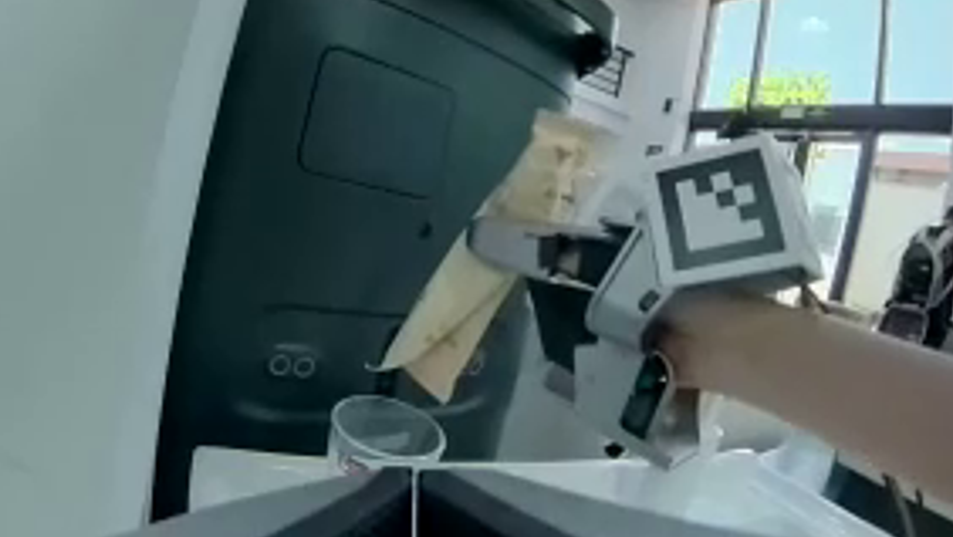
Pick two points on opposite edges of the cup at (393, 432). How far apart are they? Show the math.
True size ≈ 8.0 cm
Endpoints: (332, 432), (441, 432)
Size in the image = 441 - 332 = 109 px
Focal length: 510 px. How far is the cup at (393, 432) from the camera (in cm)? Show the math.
Distance from the camera = focal length · true size / size in the image = 510 · 8.0 / 109 = 37.4 cm
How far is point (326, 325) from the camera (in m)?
0.513
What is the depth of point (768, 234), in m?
0.201
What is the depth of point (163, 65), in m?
0.158
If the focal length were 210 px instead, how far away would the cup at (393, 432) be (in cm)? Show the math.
Distance from the camera = focal length · true size / size in the image = 210 · 8.0 / 109 = 15.4 cm
